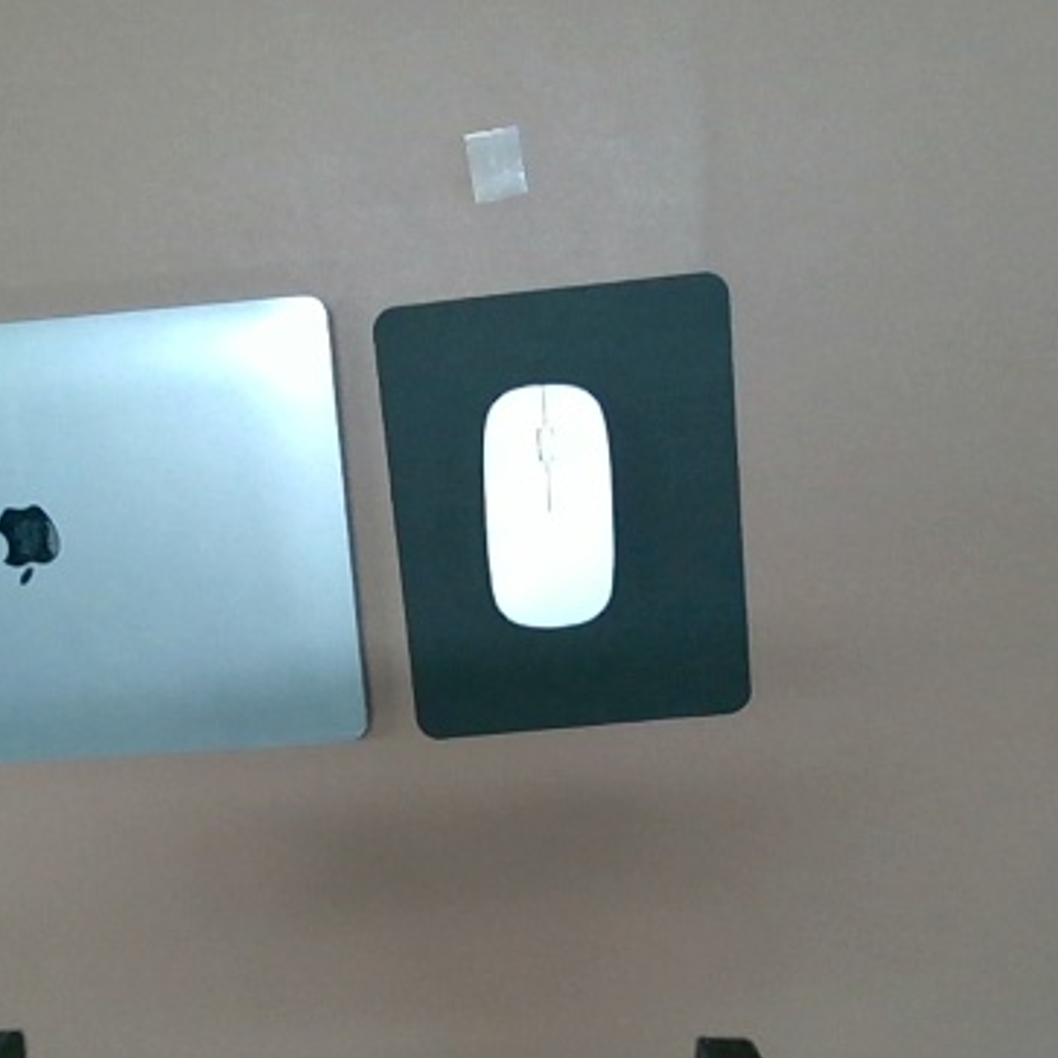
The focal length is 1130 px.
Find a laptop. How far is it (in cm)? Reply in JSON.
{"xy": [33, 537], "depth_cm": 54.3}
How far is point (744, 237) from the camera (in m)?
0.51
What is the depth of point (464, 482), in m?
0.54
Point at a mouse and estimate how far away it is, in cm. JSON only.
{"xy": [549, 508], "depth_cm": 53.7}
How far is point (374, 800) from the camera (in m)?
0.57
